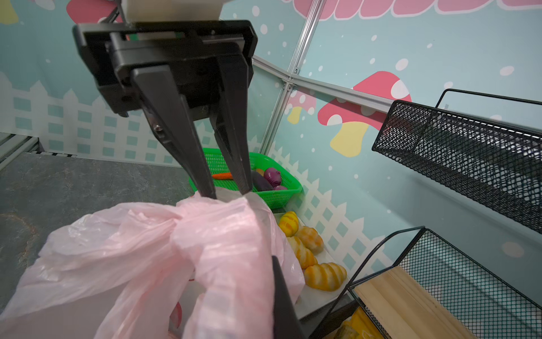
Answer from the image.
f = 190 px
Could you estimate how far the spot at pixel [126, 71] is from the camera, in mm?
It's 99 mm away.

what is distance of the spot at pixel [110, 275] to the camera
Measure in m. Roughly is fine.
The depth is 0.10 m.

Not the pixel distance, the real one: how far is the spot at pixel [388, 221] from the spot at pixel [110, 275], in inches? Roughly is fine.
Somewhere around 21 in.

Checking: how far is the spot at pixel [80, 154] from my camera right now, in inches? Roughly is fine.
Approximately 23 in.

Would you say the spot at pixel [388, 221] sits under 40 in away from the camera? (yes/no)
yes

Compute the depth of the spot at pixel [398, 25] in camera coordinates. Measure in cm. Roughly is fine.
49 cm, roughly.

